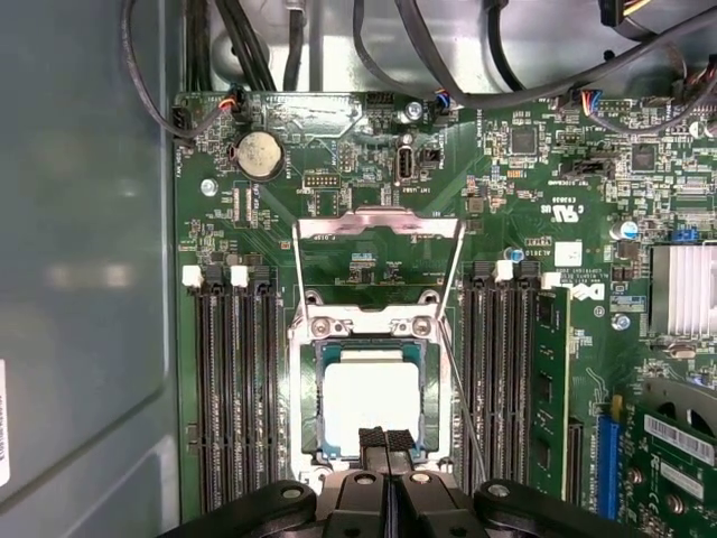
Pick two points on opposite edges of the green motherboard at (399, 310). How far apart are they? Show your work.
Real size ≈ 22.8 cm
Edge pixels: (177, 302), (672, 320)
Size in pixels = √((672 - 177)² + (320 - 302)²) = 495 px
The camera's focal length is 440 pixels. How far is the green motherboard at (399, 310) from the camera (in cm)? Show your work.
Distance = focal length × real size / size in pixels = 440 × 22.8 / 495 = 20.3 cm
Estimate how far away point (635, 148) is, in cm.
20.9
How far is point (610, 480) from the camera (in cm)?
20.6
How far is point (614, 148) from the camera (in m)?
0.208
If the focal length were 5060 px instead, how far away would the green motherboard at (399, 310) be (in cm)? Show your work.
Distance = focal length × real size / size in pixels = 5060 × 22.8 / 495 = 233.1 cm
